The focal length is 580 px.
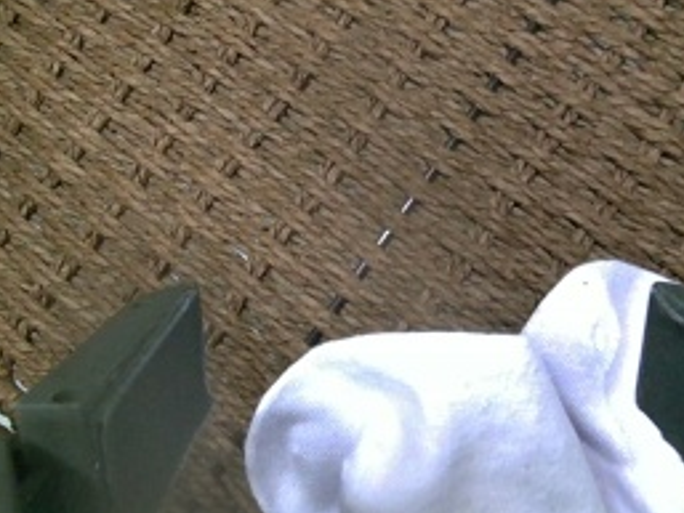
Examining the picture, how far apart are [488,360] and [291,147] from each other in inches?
3.65

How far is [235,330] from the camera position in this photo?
0.177m

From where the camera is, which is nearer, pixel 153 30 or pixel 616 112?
pixel 616 112

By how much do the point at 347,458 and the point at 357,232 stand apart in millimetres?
67

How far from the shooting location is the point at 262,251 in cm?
18.0

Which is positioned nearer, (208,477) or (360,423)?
(360,423)

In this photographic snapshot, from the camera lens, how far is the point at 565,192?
0.168 m

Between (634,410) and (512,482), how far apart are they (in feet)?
0.119

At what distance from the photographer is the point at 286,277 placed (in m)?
0.178

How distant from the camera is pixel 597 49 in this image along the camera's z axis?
175mm

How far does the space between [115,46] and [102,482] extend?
17.5cm

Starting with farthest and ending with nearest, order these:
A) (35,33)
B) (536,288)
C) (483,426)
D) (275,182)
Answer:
1. (35,33)
2. (275,182)
3. (536,288)
4. (483,426)

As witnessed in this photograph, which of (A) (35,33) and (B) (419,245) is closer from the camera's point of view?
(B) (419,245)

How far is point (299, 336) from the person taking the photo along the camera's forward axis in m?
0.174

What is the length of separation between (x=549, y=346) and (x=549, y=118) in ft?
0.245

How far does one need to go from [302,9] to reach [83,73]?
3.04 inches

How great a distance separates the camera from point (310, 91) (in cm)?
18.9

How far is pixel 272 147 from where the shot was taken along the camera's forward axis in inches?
7.39

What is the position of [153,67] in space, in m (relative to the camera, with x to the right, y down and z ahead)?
(-0.063, -0.063, 0.200)

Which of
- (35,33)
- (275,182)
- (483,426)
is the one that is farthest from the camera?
(35,33)

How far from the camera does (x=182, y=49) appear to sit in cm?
19.9

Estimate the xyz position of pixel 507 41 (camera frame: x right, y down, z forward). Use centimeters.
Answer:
(5.2, -6.7, 17.9)

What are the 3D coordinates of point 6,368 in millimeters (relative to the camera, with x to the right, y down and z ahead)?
(-107, 36, 188)
